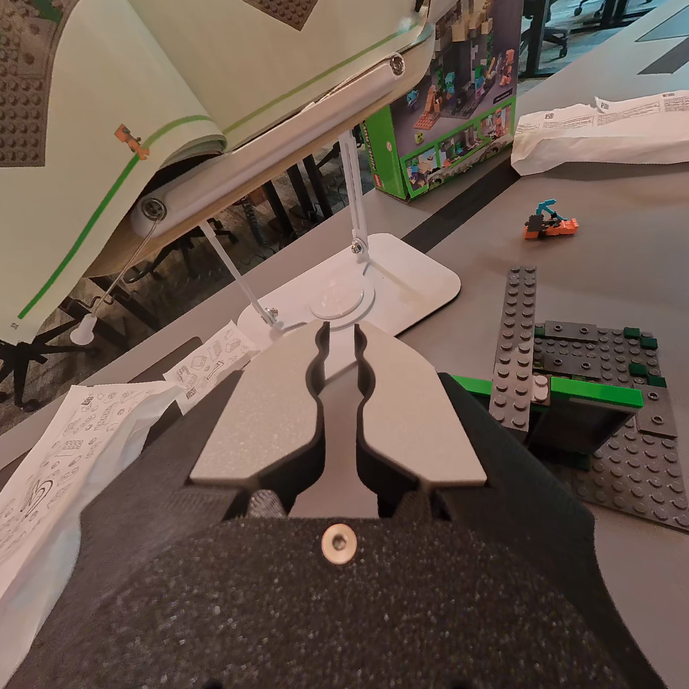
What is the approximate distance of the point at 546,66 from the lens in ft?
7.887

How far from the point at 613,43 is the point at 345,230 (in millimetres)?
722

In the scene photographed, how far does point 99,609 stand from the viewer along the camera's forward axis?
42 mm

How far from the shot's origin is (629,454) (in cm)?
16.9

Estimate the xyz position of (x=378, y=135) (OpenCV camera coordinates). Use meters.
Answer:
(0.046, -0.280, 0.388)

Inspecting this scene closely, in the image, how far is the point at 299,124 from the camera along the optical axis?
178 millimetres

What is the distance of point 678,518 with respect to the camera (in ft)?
0.481

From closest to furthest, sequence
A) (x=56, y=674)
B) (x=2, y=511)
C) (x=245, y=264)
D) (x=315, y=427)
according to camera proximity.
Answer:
1. (x=56, y=674)
2. (x=315, y=427)
3. (x=2, y=511)
4. (x=245, y=264)

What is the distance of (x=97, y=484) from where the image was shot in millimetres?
220

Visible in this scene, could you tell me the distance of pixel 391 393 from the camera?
8.6 centimetres

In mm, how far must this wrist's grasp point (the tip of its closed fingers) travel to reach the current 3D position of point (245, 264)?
1943

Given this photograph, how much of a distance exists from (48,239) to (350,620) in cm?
19.6

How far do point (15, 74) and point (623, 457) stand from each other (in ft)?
1.131

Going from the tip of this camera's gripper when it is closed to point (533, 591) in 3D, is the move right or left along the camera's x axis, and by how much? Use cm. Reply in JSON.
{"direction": "right", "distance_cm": 3.0}

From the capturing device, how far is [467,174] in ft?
1.381

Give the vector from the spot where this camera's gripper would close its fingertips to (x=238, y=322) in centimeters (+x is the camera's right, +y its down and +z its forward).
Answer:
(-12.9, -1.8, 21.1)

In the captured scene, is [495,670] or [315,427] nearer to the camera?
[495,670]

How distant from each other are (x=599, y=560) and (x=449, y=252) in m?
0.279

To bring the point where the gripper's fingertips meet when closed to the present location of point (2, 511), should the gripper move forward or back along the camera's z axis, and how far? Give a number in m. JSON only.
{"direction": "forward", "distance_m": 0.123}

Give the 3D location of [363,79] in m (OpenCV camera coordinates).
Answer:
(0.013, -0.174, 0.190)

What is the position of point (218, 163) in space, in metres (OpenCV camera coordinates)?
(-0.071, -0.102, 0.163)

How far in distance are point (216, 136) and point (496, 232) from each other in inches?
11.64

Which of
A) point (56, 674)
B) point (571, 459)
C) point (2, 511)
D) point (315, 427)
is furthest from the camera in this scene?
point (2, 511)

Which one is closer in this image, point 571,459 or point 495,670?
point 495,670

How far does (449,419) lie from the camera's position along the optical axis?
7.8 cm

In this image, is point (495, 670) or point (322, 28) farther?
point (322, 28)

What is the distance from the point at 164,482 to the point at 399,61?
27.7 centimetres
